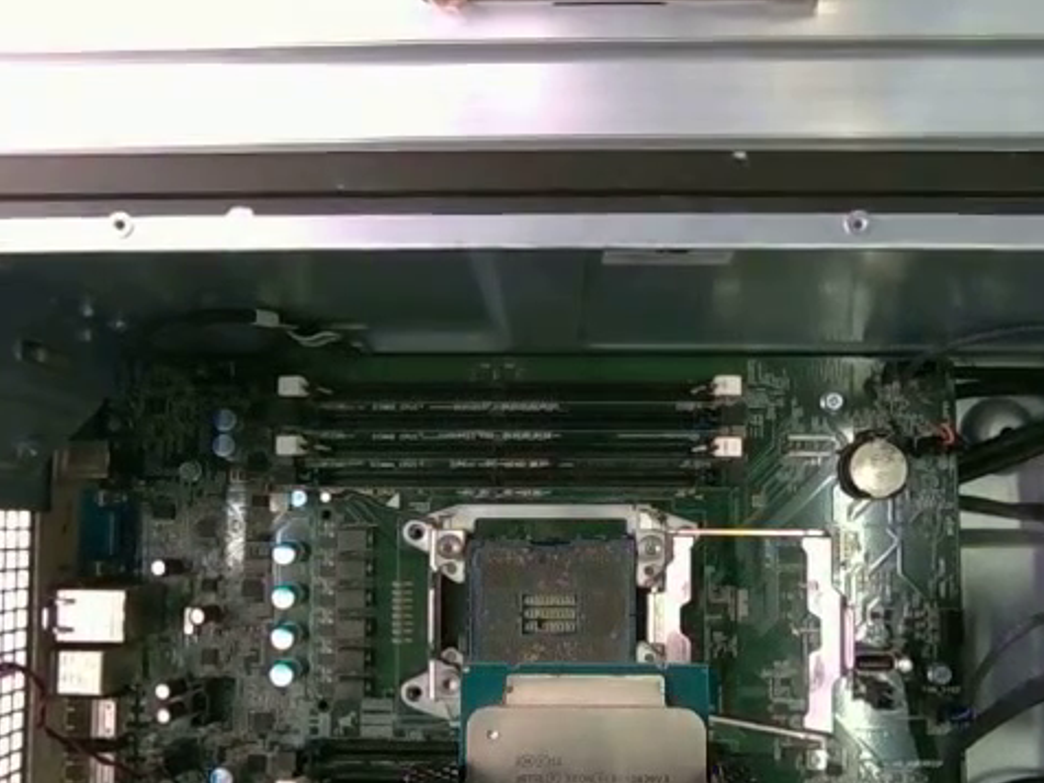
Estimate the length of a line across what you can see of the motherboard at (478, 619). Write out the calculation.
True size ≈ 27.9 cm
Edge pixels: (155, 613), (960, 629)
Size in the image = √((960 − 155)² + (629 − 613)²) = 805 px
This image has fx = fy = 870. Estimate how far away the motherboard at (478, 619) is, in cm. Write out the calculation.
Depth = focal length × true size / size in the image = 870 × 27.9 / 805 = 30.2 cm
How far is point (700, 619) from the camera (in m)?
0.302
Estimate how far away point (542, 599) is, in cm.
30.1
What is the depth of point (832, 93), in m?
0.328
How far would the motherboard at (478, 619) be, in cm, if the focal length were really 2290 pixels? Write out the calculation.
Depth = focal length × true size / size in the image = 2290 × 27.9 / 805 = 79.4 cm
